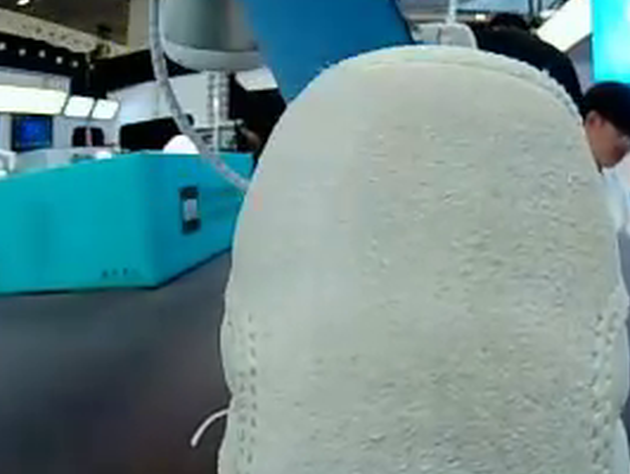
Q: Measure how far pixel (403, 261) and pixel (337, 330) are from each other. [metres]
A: 0.013 m
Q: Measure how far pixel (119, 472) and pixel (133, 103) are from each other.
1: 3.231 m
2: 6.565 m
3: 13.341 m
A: 2
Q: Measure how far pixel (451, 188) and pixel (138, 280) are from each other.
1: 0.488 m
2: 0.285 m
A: 1
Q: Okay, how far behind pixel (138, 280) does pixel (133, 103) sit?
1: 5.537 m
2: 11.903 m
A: 1
